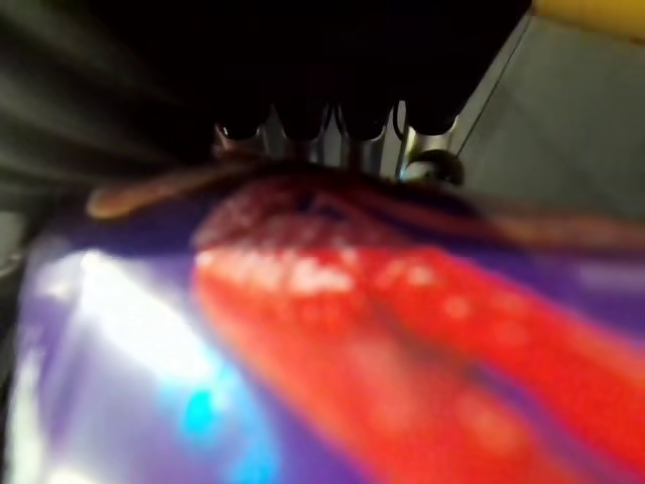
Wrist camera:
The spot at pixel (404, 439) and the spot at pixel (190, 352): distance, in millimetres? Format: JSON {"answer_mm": 89}
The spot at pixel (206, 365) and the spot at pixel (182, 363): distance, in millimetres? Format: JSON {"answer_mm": 10}
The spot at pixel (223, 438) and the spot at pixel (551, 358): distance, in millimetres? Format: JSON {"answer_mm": 131}
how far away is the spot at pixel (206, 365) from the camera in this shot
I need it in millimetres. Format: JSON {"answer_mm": 124}
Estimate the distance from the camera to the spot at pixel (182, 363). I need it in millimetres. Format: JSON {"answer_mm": 125}
